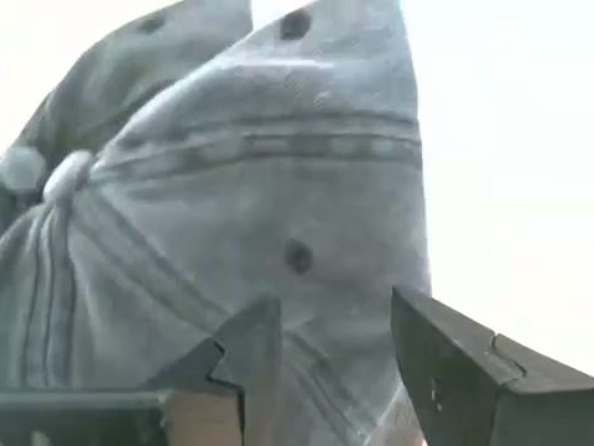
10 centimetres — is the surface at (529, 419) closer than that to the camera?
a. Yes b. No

a

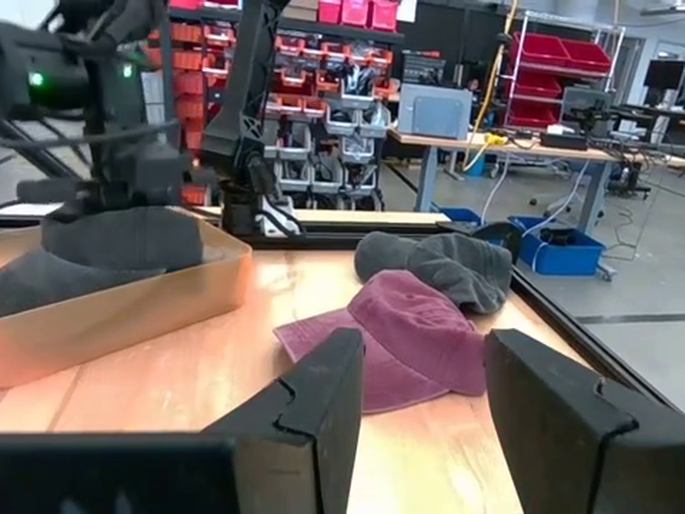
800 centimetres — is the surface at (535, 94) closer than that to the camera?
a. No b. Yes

b

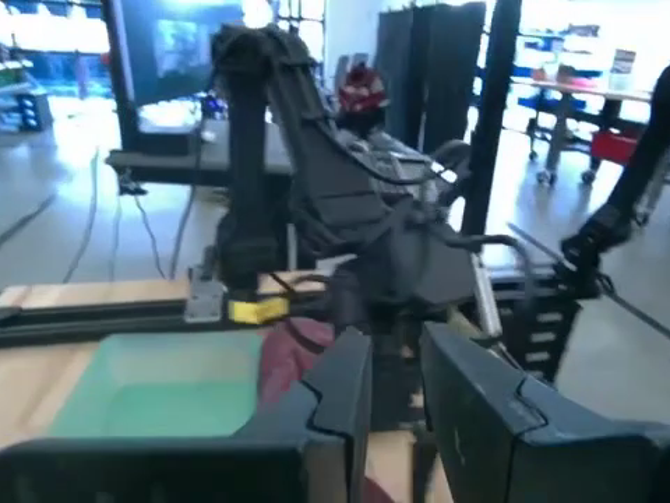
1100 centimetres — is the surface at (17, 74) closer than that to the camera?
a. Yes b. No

a

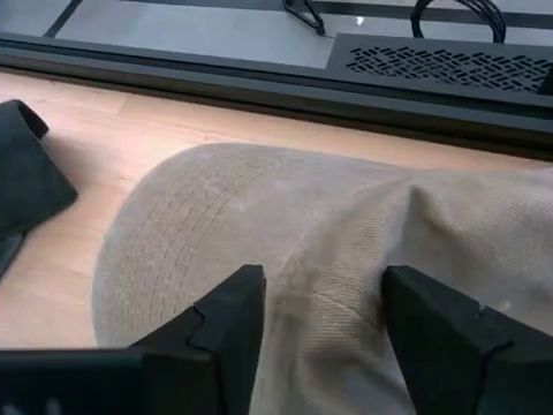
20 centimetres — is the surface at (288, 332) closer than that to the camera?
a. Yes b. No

a

